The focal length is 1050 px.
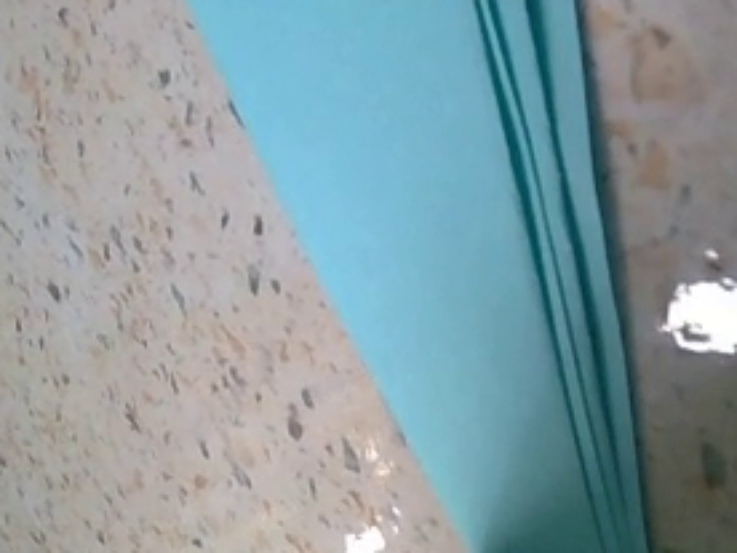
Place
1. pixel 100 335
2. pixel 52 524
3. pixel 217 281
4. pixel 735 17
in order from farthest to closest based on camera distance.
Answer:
pixel 52 524
pixel 100 335
pixel 217 281
pixel 735 17

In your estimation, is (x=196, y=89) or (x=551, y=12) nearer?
(x=551, y=12)

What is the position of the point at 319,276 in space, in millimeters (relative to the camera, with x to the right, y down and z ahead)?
(-4, 0, 98)

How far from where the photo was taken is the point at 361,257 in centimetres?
9.1

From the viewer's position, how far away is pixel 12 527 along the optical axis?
0.758 ft

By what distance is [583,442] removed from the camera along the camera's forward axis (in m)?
0.08

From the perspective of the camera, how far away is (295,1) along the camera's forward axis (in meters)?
0.09

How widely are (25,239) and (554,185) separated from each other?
0.378ft

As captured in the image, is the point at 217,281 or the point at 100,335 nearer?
the point at 217,281

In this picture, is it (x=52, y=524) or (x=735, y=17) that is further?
(x=52, y=524)

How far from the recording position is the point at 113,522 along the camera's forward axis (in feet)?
0.57

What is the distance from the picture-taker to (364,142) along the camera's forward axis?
0.09 m

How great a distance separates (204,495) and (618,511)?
7.7cm

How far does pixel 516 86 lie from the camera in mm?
70

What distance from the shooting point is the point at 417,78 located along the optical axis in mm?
77

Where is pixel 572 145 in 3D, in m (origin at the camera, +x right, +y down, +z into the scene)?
(0.014, -0.009, 0.069)

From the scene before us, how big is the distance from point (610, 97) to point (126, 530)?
0.422ft

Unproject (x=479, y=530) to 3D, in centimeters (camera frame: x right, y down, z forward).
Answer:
(1.0, 2.2, 9.0)

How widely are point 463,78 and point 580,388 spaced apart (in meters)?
0.02

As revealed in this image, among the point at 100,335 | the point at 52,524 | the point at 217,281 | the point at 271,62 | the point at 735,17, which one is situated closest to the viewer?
the point at 735,17

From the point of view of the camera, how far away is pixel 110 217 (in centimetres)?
13.7

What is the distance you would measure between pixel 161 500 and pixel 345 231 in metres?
0.08
